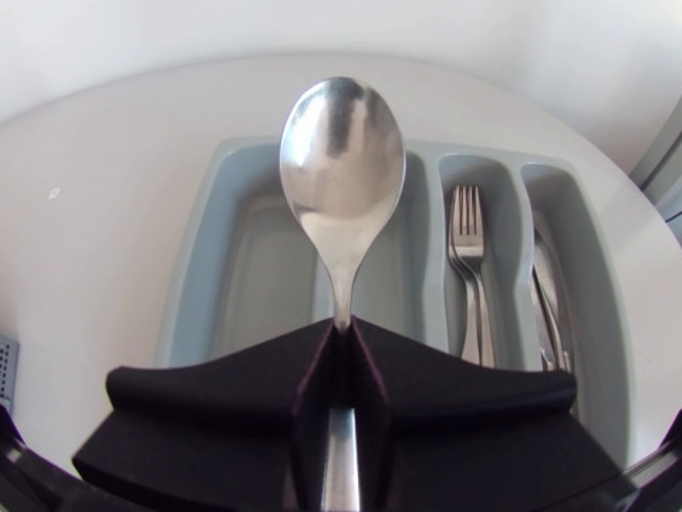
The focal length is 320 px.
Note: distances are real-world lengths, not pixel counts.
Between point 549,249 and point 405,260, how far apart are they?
0.128m

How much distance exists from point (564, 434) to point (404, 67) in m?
0.450

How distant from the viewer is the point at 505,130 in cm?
31.6

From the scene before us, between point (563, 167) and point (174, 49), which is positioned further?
point (174, 49)

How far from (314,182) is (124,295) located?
0.215 metres

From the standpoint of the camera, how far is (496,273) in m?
0.212

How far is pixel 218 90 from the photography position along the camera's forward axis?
0.358 metres

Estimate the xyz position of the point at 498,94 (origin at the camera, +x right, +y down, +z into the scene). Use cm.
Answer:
(21.0, -21.3, 35.6)

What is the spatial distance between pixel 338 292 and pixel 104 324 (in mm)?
224

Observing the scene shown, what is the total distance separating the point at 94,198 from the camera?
0.891 feet

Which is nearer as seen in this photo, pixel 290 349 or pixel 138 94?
pixel 290 349

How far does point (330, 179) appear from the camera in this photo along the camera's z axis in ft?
0.316

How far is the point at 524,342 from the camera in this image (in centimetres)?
17.6

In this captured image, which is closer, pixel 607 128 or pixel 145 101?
pixel 145 101

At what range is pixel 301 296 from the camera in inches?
8.59

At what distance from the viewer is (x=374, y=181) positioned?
9.7 cm

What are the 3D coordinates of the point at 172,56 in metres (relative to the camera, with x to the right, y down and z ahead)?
(-0.278, -0.321, 0.401)

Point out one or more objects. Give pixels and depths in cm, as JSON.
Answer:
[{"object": "spoon", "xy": [341, 150], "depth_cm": 9.5}, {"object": "fork", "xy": [468, 256], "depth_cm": 22.2}]
